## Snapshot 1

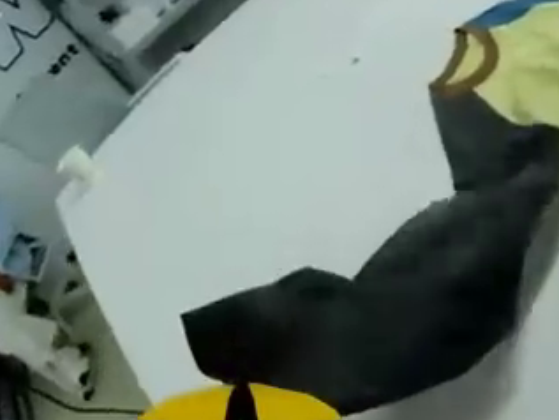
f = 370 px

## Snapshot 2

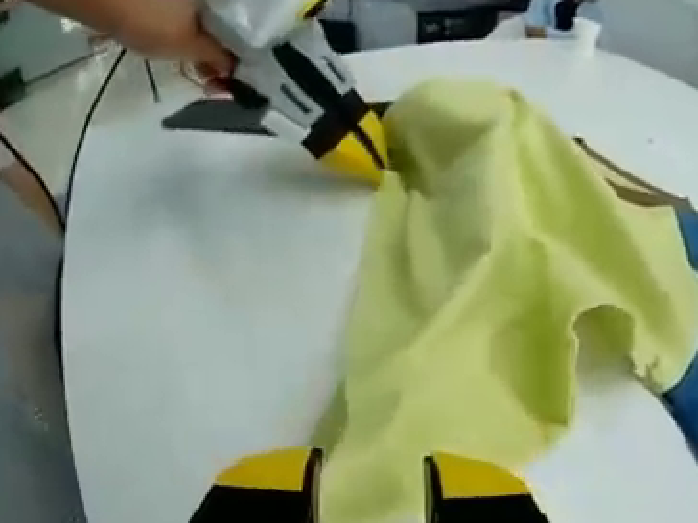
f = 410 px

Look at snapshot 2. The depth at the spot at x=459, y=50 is 65.8 centimeters.
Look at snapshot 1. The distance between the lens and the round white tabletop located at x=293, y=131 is 46.2 centimeters.
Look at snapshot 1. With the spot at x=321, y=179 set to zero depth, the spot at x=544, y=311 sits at -18.5 centimeters.
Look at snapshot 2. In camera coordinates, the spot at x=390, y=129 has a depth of 29.1 centimeters.
